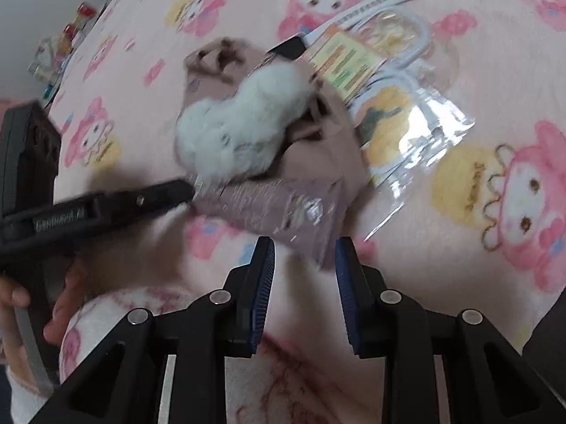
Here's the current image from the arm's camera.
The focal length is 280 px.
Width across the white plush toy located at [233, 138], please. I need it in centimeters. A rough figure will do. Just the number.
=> 4
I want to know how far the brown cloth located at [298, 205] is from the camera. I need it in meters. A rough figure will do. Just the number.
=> 0.13
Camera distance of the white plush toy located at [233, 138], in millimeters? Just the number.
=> 143
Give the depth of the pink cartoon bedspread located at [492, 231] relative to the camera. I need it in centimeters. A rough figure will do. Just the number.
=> 11
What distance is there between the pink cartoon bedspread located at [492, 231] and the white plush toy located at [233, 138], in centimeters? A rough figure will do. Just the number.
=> 14
